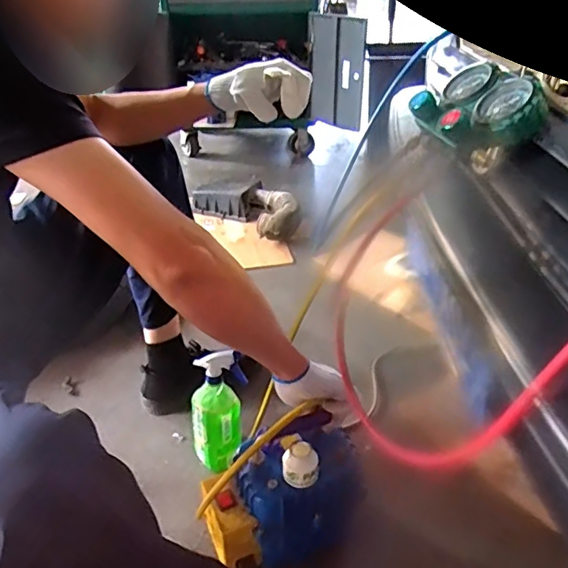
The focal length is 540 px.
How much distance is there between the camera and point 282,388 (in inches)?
34.94

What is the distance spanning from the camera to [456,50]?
3.632 feet

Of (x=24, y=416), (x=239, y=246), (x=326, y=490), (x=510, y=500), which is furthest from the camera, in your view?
(x=239, y=246)

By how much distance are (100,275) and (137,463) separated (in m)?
0.506

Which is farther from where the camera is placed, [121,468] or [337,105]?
[337,105]

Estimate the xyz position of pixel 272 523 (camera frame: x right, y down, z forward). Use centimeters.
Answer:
(-1.8, 39.0, 87.9)

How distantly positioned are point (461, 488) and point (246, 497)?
16.77 inches

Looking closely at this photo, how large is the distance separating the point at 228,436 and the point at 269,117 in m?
0.636

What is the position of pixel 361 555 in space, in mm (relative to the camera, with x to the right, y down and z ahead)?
(149, 519, 1029)

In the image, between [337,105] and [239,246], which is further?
[337,105]

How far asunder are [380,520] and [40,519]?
783mm

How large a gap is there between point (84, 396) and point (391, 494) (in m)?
0.822

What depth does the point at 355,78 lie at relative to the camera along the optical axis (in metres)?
2.654

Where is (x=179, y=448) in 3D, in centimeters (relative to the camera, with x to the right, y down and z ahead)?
(-23.9, 37.6, 123.0)

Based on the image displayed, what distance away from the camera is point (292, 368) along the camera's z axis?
0.828 metres

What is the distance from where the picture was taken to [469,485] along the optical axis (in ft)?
3.353

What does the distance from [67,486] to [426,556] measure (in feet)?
2.723

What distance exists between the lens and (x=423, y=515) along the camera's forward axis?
3.376ft

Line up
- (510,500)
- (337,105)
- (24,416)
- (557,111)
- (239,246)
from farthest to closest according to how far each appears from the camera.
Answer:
(337,105)
(239,246)
(510,500)
(557,111)
(24,416)

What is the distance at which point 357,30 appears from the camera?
2512mm

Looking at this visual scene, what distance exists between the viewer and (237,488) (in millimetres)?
905

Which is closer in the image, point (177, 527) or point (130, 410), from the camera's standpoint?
point (177, 527)

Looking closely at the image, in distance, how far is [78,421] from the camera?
436 mm
